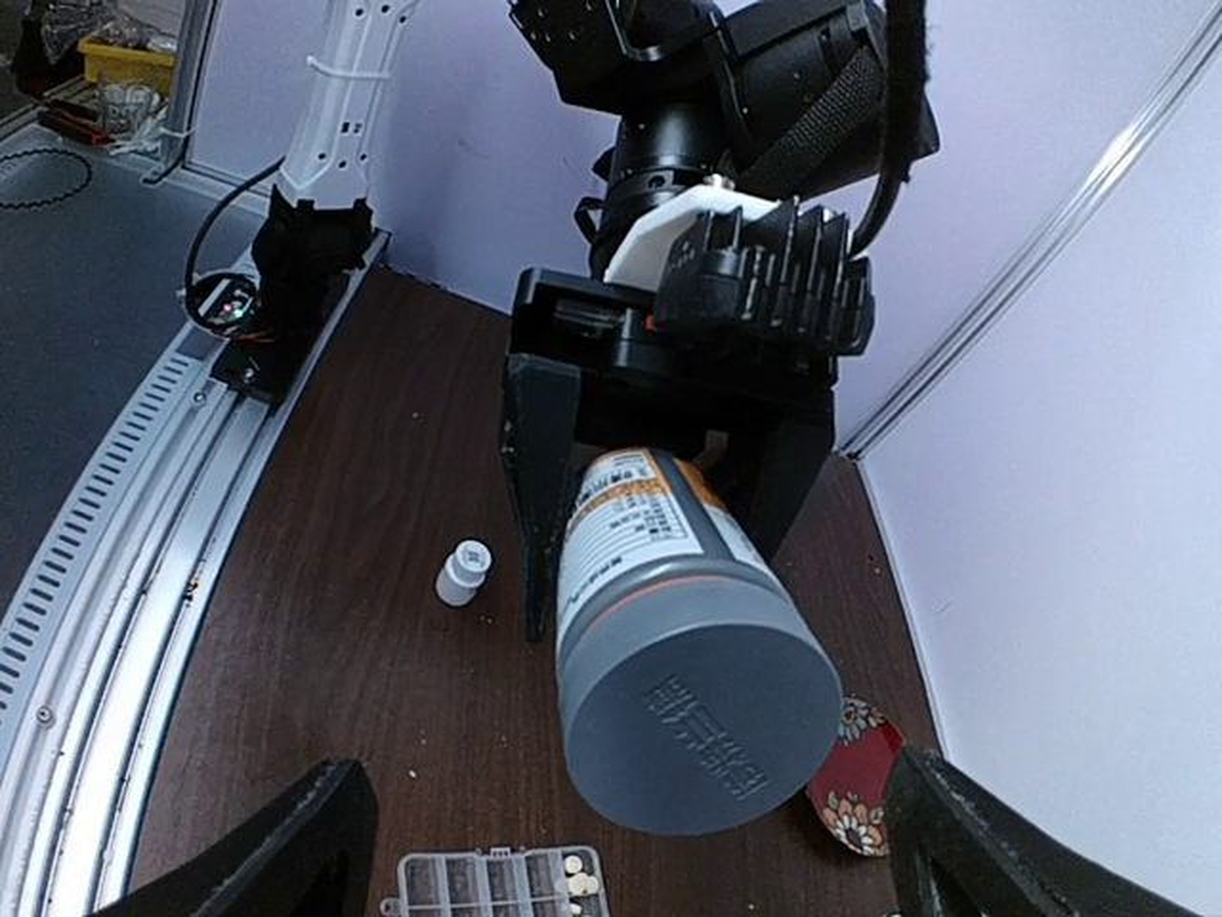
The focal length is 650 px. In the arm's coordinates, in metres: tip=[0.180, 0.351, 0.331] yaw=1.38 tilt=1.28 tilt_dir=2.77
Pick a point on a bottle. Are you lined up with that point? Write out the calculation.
Bottle: pixel (697, 679)
Spot straight below the gripper: (591, 819)
Gap right in the image ≈ 0.007 m
Gap up in the image ≈ 0.019 m
Image right, in the arm's axes = (cos(yaw), sin(yaw)) = (cos(1.38), sin(1.38)) = (0.190, 0.982)
Image up, in the arm's axes = (-sin(yaw), cos(yaw)) = (-0.982, 0.190)
Move = gap right × image right + gap up × image up = 0.007 × (0.190, 0.982) + 0.019 × (-0.982, 0.190) = (-0.017, 0.010) m
New position = tip + move = (0.180, 0.351) + (-0.017, 0.010) = (0.163, 0.361) m
Distance to move = √((-0.017)² + 0.010²) = 0.01972 m
Lined up (within 0.02 m)? 0.01972 < 0.02, so yes
